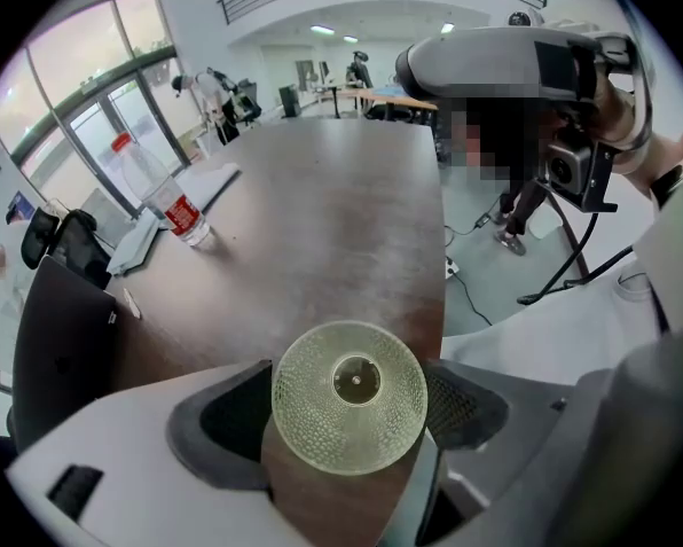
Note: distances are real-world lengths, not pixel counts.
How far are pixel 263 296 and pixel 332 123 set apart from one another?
0.669 meters

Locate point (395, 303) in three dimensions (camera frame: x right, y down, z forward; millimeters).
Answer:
(62, 34, 191)

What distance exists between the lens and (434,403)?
65 millimetres

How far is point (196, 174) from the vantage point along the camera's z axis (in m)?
0.437

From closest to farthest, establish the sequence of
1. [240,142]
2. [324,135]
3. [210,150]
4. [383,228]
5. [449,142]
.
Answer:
[383,228] → [324,135] → [240,142] → [449,142] → [210,150]

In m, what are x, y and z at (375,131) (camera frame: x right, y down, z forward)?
(0.105, -0.451, 0.456)

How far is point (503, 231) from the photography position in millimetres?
1109

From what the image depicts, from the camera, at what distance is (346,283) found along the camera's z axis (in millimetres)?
209

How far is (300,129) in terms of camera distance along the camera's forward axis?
20.68 inches

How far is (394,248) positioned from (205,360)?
11.37 inches

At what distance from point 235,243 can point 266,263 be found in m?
0.082

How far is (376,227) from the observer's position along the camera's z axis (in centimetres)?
24.9

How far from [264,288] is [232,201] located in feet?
0.817

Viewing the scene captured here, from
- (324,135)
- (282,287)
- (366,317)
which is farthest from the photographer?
(324,135)

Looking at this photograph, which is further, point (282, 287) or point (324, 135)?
point (324, 135)

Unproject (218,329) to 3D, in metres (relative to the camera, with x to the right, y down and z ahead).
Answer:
(-0.160, 0.072, 0.193)

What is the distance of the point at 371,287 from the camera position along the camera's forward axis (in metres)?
0.204

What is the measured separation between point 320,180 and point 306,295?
243mm

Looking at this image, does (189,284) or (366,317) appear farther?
(189,284)

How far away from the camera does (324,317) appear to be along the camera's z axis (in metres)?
0.191

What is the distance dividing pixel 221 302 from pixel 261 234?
0.397ft

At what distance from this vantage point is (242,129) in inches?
101.83

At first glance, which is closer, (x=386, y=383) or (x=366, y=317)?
(x=386, y=383)
